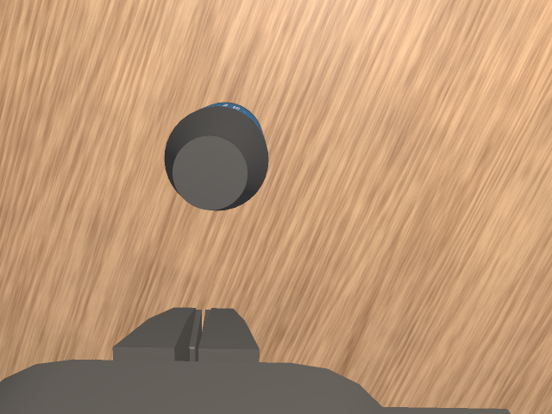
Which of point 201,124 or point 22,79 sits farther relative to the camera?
point 22,79

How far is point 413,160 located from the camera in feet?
1.09

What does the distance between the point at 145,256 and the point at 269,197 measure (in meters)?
0.09

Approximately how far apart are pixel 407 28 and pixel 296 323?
0.21 metres

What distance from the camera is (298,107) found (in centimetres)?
32.1

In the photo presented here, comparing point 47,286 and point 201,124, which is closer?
point 201,124

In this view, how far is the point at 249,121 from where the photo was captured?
232 millimetres

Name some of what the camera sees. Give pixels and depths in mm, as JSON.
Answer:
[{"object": "bottle", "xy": [216, 157], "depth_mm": 197}]

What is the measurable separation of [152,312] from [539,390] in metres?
0.29

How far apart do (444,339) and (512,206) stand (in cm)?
10.3

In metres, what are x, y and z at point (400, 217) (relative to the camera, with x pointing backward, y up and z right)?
(-0.341, -0.007, 0.083)

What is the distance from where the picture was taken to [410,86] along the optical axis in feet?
1.05

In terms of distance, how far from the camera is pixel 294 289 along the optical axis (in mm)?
349

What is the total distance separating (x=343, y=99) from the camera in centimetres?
32.1

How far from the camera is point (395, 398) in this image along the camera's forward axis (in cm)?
37.3

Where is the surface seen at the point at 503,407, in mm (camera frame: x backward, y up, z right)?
(-378, -147, 166)

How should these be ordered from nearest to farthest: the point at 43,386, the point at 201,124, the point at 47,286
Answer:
the point at 43,386
the point at 201,124
the point at 47,286

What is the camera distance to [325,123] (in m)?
0.32
